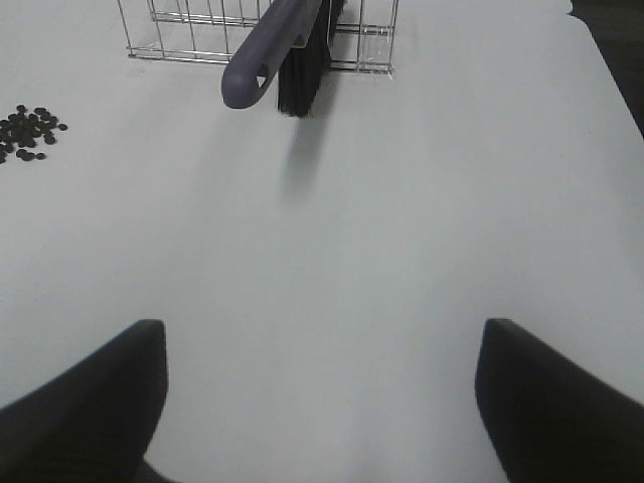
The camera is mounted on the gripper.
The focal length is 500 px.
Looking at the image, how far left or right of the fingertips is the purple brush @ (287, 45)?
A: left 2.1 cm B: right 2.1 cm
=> A
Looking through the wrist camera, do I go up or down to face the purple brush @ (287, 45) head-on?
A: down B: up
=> B
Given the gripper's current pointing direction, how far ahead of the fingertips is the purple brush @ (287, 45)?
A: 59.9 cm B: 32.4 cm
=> B
